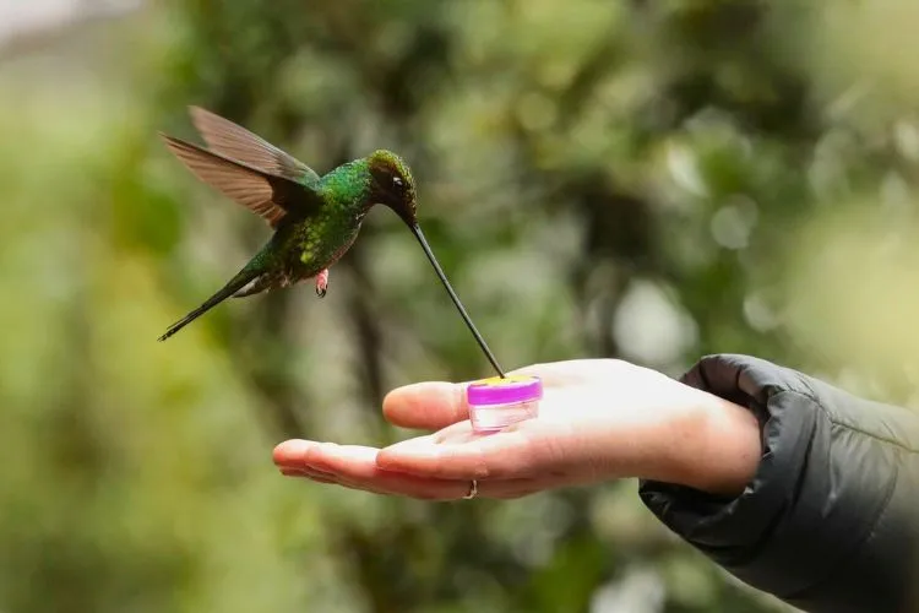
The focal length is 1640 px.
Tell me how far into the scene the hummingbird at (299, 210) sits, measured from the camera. ~26.1 inches.
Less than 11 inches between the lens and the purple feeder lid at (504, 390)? No.
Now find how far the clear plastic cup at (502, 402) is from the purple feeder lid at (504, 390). ~0.3 inches.
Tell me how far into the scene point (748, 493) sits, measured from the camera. ~29.2 inches.
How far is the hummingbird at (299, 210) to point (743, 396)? ~10.0 inches.
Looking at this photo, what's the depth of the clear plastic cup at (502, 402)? ~27.4 inches.
